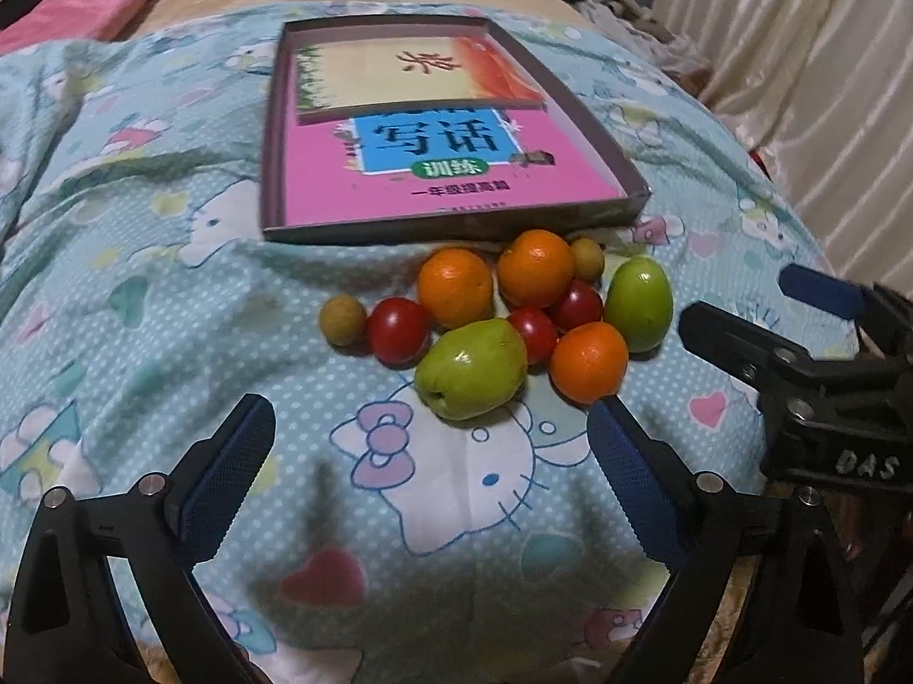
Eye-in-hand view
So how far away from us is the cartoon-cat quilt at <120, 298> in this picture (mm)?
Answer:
157 mm
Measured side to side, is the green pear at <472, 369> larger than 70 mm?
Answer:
No
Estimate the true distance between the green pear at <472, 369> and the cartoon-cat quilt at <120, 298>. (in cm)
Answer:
17.7 cm
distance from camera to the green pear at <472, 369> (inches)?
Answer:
6.2 in
